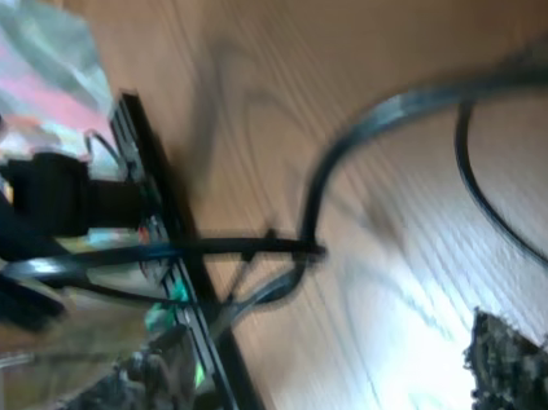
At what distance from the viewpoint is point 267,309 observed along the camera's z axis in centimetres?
38.1

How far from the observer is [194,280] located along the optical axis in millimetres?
455

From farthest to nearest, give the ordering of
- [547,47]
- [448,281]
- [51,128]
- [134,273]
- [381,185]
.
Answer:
[51,128]
[134,273]
[381,185]
[448,281]
[547,47]

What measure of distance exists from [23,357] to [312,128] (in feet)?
4.729

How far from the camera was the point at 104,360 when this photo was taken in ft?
5.052

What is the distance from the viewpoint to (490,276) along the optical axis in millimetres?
229

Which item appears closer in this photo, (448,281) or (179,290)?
(448,281)

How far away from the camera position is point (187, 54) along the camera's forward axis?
52.4cm

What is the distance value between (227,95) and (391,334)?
0.296 meters

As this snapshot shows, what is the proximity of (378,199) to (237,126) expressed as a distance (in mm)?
194

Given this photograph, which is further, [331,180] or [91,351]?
[91,351]

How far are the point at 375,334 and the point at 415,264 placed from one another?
0.061 m

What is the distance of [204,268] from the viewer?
465 millimetres

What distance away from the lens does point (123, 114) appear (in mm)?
608

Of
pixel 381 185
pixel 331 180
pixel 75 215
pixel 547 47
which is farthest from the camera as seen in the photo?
pixel 75 215

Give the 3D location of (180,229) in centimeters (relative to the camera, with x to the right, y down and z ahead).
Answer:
(-10.5, 2.8, 49.7)

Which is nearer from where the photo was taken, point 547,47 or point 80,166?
point 547,47

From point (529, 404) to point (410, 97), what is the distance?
24.3 cm

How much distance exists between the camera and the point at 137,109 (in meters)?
0.611

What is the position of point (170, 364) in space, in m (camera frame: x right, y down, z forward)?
(-0.020, 0.031, 0.085)

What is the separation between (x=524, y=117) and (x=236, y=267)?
11.40 inches

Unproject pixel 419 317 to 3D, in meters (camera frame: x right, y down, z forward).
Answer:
(0.094, 0.073, 0.263)

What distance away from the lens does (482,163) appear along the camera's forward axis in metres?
0.236
